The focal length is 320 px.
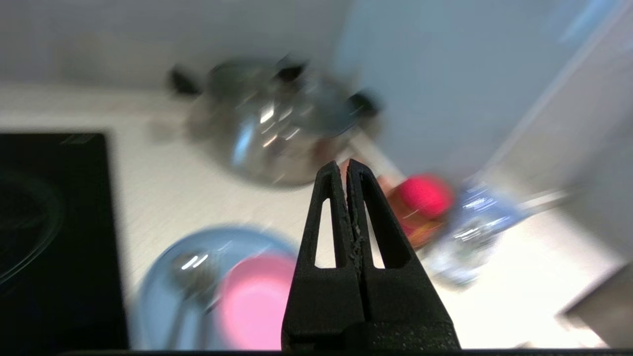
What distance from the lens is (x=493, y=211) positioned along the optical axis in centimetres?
43.0

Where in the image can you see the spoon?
(190, 269)

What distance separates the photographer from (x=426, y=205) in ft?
1.518

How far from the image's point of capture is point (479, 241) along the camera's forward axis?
45.1cm

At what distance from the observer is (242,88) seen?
19.57 inches

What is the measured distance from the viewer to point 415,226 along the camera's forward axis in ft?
1.551
